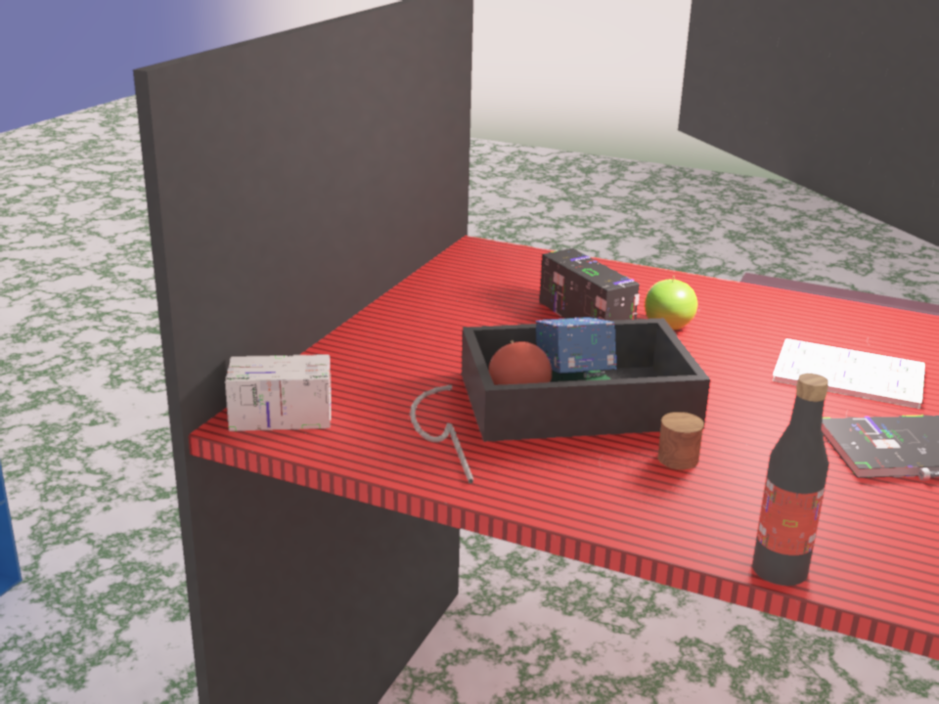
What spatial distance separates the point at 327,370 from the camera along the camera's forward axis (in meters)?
1.447

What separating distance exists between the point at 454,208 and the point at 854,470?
0.962m

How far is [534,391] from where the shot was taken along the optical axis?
4.640 ft

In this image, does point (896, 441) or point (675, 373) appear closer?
point (896, 441)

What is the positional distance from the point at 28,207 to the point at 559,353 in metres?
4.164

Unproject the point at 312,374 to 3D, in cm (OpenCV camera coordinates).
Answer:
(-20.4, 3.0, 143.3)

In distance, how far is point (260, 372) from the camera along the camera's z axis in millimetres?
1437

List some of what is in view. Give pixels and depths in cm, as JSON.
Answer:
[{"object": "book", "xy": [854, 373], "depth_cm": 162.3}]

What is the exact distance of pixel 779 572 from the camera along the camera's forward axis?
1.169 meters

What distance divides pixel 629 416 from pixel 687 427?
0.101 m

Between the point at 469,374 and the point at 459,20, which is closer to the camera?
the point at 469,374

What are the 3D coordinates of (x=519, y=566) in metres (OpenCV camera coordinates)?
(0.120, 0.514, 2.644)

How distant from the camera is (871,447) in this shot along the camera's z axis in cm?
141.8

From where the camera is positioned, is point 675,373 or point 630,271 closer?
point 675,373

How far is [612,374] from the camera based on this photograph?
1617 millimetres

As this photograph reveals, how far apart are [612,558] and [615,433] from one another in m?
0.262

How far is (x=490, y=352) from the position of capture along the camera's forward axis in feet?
5.217

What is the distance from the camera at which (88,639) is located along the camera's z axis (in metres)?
2.369
